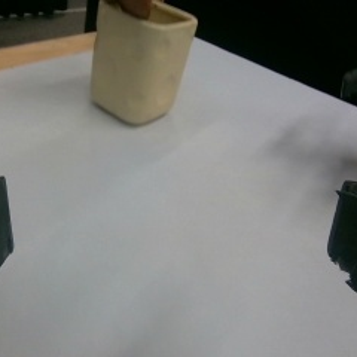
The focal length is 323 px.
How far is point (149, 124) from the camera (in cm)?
36.8
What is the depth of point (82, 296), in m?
0.197
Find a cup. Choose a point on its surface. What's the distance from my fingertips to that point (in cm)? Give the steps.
Where the fingertips would meet: pixel (168, 197), depth ≈ 11.2 cm
Cup: pixel (140, 60), depth ≈ 30.5 cm
Ahead = object depth - fingertip depth = 30.5 - 11.2 = 19.3 cm
Right of the fingertips ≈ -0.9 cm
Down from the fingertips ≈ -11.8 cm
Distance = √(ahead² + right² + down²) = √(19.3² + (-0.9)² + (-11.8)²) = 22.6 cm
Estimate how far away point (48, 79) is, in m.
0.399
